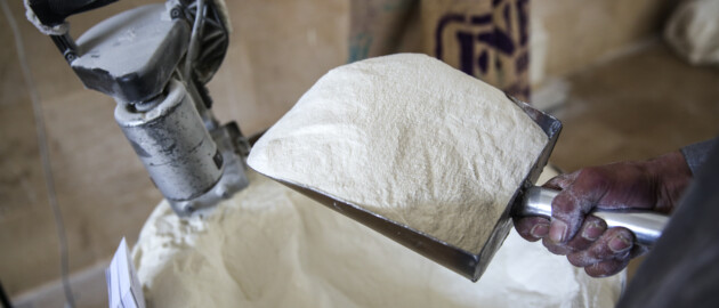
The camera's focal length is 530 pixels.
please estimate depth for the metal scoop -> Looks like 489mm.
please estimate depth for the spot at (461, 87) -> Looks like 554mm.
please estimate depth for the spot at (172, 254) -> Looks like 604mm.
please estimate depth for the spot at (312, 171) -> Looks like 499mm.
please estimate depth for the spot at (139, 126) -> Looks like 503mm.
how far apart the metal scoop located at (499, 233) and the spot at (312, 171) -> About 181mm.
From the spot at (172, 254), how far is the spot at (139, 126)? -> It's about 173mm.
